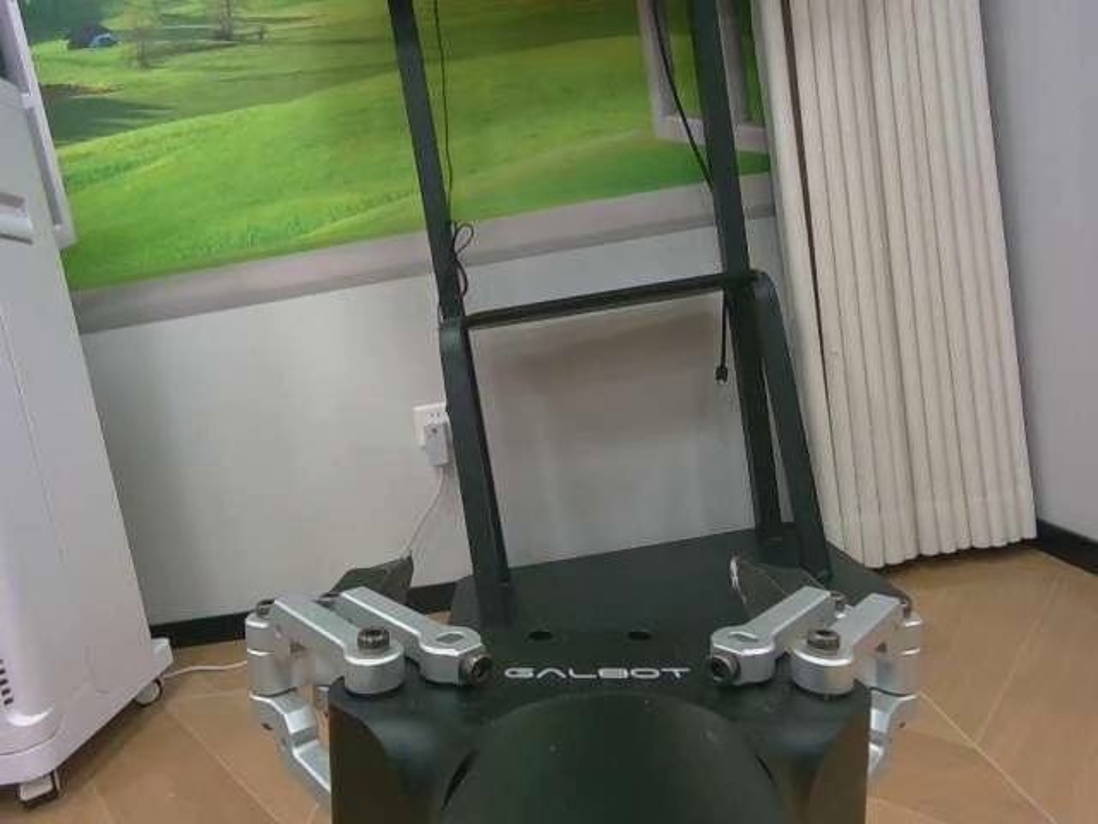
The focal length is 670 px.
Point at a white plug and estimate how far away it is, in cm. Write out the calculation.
Pixel: (433, 421)
Opposite edges: (429, 406), (438, 465)
Size in pixels = sqrt((438 - 429)^2 + (465 - 406)^2) = 60 px
True size ≈ 12.2 cm
Depth = focal length * true size / size in pixels = 670 * 12.2 / 60 = 136.2 cm
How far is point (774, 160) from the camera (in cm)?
118.8
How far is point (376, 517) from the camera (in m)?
1.40
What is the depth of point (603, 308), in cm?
108.2
